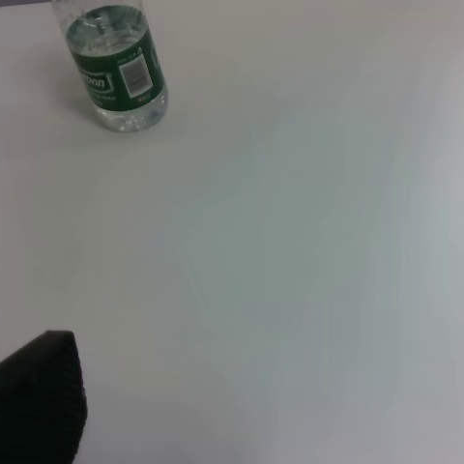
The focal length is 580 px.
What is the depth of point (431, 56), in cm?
51.6
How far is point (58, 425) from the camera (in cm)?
10.9
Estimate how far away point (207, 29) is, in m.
0.552
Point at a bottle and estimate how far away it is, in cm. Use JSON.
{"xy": [111, 45], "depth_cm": 40.1}
